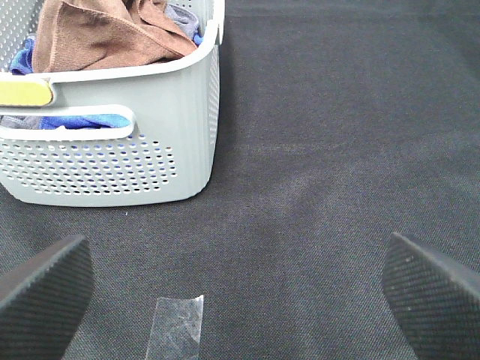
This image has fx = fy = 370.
Operator: The reddish-brown towel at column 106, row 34 and the grey perforated basket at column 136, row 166, which one is more close to the robot fingers?
Robot: The grey perforated basket
